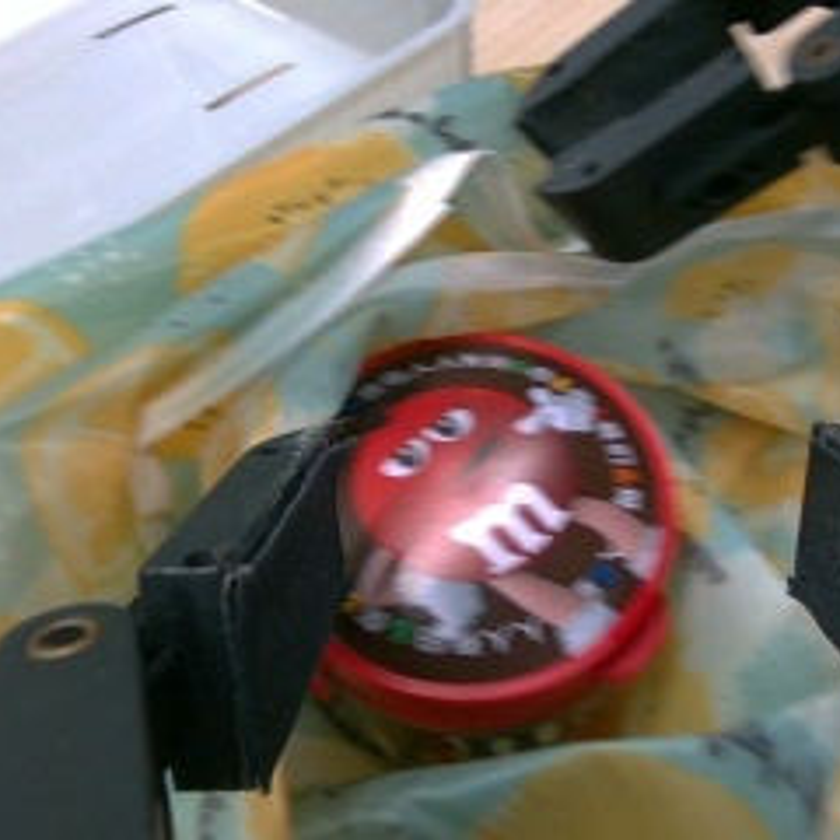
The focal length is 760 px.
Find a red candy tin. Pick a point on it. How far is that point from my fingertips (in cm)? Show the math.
Where the fingertips would meet: at (575, 471), depth ≈ 11.4 cm
Red candy tin: at (509, 519), depth ≈ 11.4 cm
Forward = object depth - fingertip depth = 11.4 - 11.4 = 0.0 cm
Right of the fingertips ≈ -1.0 cm
Down from the fingertips ≈ 0.7 cm
Distance = √(forward² + right² + down²) = √(0.0² + (-1.0)² + 0.7²) = 1.2 cm
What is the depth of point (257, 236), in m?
0.120
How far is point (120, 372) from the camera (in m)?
0.110
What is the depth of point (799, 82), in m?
0.109
